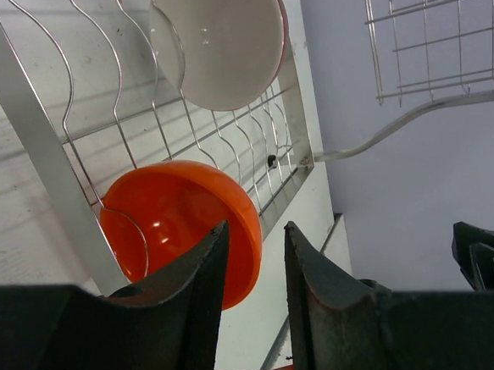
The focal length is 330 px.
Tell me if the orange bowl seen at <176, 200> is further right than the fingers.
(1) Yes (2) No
2
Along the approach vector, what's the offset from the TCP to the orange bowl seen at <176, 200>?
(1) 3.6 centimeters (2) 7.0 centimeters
2
